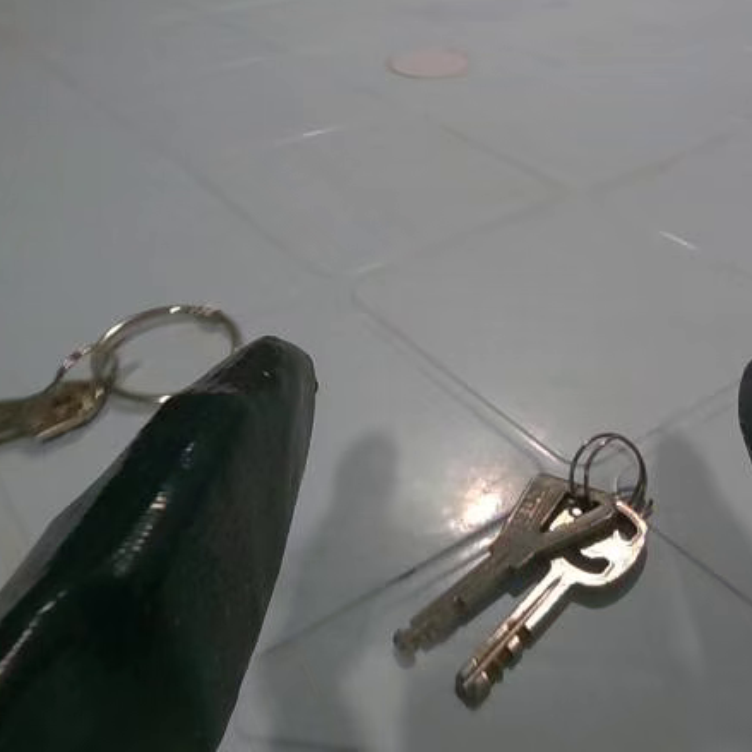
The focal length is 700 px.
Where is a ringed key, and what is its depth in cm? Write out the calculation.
Pixel: (617, 550)
Endpoints: (456, 689), (643, 518)
Size in pixels = √((643 − 456)² + (689 − 518)²) = 253 px
Physical size ≈ 5.5 cm
Distance from the camera = focal length × physical size / size in pixels = 700 × 5.5 / 253 = 15.2 cm
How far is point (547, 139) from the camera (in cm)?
31.5
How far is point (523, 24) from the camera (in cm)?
44.9
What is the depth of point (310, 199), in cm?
27.2
